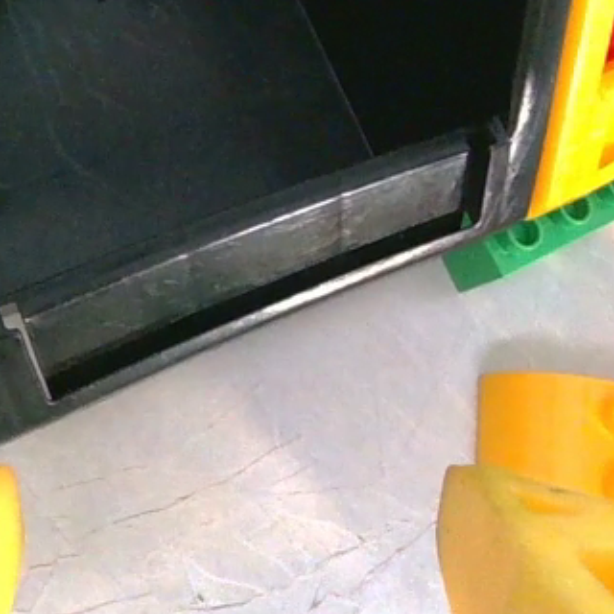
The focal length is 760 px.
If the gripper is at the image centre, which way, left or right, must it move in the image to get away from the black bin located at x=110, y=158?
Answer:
right
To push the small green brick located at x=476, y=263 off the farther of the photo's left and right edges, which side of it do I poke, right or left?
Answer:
right
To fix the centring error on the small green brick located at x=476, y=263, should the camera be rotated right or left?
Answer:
right
